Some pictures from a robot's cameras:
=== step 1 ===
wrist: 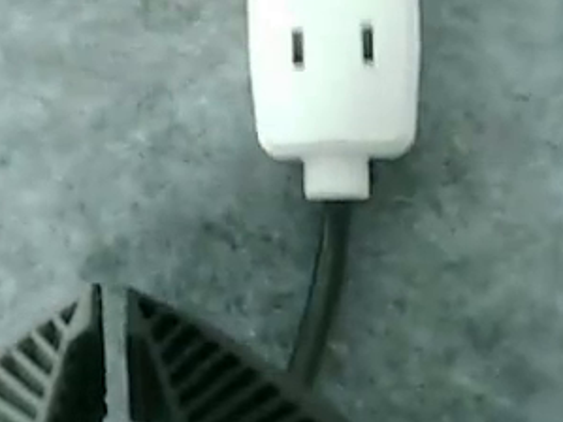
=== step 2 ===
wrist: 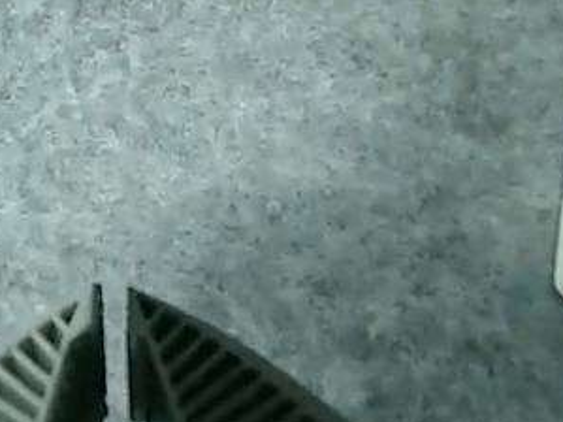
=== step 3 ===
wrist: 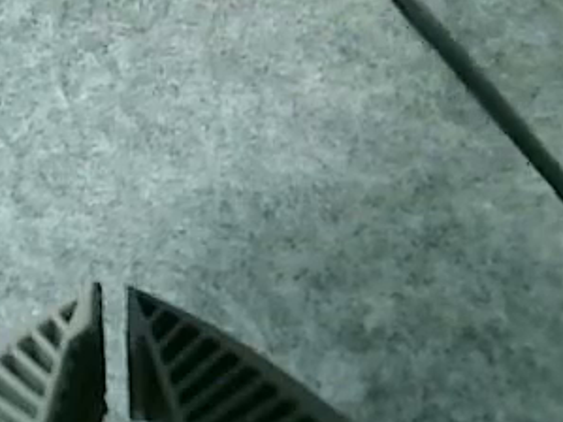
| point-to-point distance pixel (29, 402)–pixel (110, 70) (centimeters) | 9.4 |
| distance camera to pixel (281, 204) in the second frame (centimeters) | 17.1 |
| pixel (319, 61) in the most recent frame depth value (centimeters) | 17.6 |
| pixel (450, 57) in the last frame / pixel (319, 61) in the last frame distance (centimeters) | 2.6 |
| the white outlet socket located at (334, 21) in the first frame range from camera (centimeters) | 14.7 |
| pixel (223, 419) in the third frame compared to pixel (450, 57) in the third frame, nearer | pixel (223, 419) in the third frame |
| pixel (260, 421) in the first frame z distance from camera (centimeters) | 9.7 |
